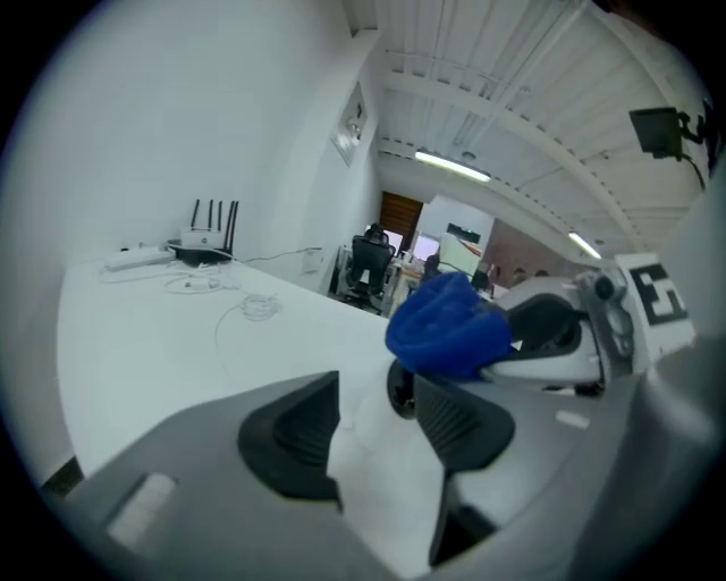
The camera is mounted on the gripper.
how far apart the spot at <482, 184> and the cloth at <448, 323>
Answer:
377.8 centimetres.
how far apart the spot at <477, 192> and the spot at <444, 277>
Answer:
388.5 centimetres.
how far apart the spot at <382, 301> and the spot at <492, 379>
Answer:
235.3 centimetres.
how far apart the spot at <260, 358> and the spot at <229, 285>
Answer:
28.5 centimetres.
Tell me the distance from the viewpoint to the cloth at <448, 323>.
Answer:
8.3 centimetres.
The spot at <229, 285> and the spot at <492, 379>: which of them is farther from the lens?
Answer:
The spot at <229, 285>.
How much distance separates the camera from the spot at <444, 277>?
Answer:
10.9 centimetres.
